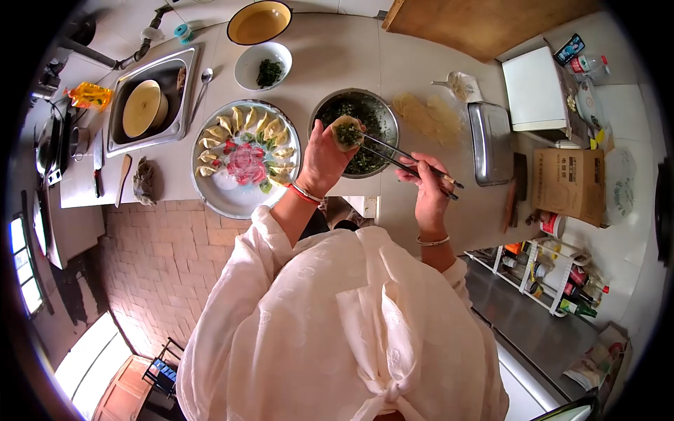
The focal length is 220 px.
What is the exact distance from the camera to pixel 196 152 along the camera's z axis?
0.482m

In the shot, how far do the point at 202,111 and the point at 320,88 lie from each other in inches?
13.90

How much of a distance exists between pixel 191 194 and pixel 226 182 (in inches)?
4.78

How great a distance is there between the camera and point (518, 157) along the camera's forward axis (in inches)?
24.70

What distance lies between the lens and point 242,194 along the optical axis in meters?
0.535

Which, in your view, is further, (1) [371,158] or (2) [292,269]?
(1) [371,158]

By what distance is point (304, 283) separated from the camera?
22.2cm

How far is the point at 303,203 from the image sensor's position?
0.365 m

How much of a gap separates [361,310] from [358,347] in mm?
39

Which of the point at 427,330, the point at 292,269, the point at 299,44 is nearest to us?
the point at 427,330

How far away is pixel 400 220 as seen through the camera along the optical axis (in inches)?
23.53

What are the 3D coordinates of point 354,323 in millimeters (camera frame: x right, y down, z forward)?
(10, 105, 184)

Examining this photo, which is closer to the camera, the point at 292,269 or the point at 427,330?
the point at 427,330

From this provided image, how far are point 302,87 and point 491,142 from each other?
0.613 meters

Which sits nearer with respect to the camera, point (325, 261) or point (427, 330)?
point (427, 330)

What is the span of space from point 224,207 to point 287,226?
281 millimetres

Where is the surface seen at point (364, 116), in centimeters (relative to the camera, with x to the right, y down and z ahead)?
(5.7, -25.4, 53.6)

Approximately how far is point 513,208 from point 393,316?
81.3cm

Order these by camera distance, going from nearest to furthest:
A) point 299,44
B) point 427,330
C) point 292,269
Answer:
1. point 427,330
2. point 292,269
3. point 299,44

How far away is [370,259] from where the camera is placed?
0.263 metres

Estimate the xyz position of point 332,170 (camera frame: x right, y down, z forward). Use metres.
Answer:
(-0.020, -0.074, 0.384)

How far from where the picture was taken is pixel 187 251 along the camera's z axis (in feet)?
4.124

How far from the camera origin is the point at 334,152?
0.395 meters
